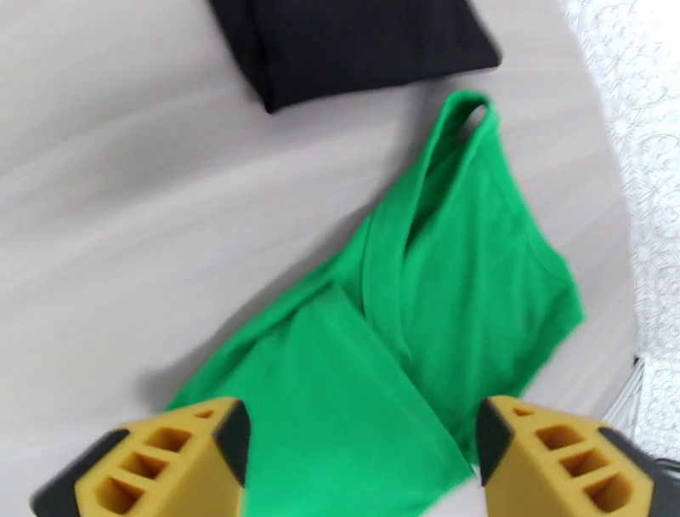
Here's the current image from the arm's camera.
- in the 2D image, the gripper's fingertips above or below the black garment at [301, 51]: below
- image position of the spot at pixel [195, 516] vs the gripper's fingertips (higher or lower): lower
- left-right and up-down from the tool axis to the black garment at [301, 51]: 3.0 cm to the left / 10.4 cm up
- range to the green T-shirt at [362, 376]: 22.8 cm
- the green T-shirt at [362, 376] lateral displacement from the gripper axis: 0.6 cm to the right
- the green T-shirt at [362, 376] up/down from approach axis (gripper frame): 9.3 cm down
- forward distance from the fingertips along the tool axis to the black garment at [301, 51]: 15.5 cm
